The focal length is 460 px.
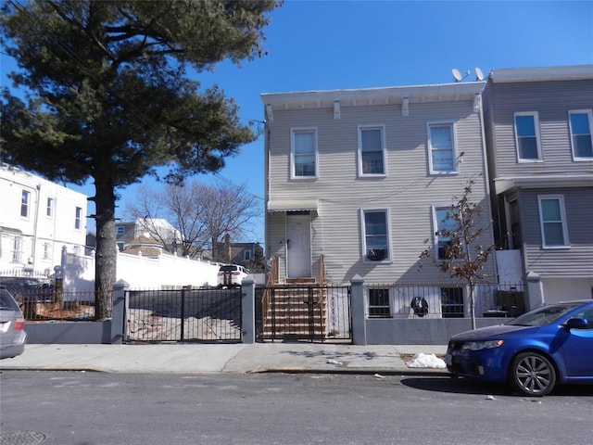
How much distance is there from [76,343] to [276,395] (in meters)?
7.71

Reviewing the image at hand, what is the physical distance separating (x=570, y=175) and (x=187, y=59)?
1356cm

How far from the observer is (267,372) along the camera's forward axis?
909 centimetres

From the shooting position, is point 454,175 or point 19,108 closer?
point 19,108

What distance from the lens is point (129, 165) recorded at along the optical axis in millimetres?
14477

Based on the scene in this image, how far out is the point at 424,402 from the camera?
659 centimetres

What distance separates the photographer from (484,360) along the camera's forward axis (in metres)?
7.10

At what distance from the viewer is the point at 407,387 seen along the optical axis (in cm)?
770

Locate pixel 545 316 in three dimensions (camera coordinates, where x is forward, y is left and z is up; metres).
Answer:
(7.59, -4.11, -1.55)

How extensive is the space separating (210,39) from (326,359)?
9.15 m

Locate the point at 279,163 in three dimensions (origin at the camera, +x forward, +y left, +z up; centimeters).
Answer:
(1742, 65, 223)

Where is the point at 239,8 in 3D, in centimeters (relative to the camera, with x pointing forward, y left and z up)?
(1417, 176, 658)

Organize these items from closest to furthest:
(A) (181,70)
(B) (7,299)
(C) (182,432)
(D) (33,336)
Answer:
(C) (182,432) → (B) (7,299) → (D) (33,336) → (A) (181,70)

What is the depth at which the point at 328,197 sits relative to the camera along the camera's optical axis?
17172 millimetres

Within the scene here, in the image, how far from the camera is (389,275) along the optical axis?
54.2 ft

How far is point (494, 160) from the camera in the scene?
55.9ft

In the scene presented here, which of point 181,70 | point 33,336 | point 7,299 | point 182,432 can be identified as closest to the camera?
point 182,432

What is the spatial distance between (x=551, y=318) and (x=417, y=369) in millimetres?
2723

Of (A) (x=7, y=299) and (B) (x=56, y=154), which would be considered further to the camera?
(B) (x=56, y=154)

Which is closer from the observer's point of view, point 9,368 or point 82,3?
point 9,368

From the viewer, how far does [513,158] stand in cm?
1681

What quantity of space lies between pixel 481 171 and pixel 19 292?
16163 mm

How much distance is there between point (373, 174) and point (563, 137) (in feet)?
22.9
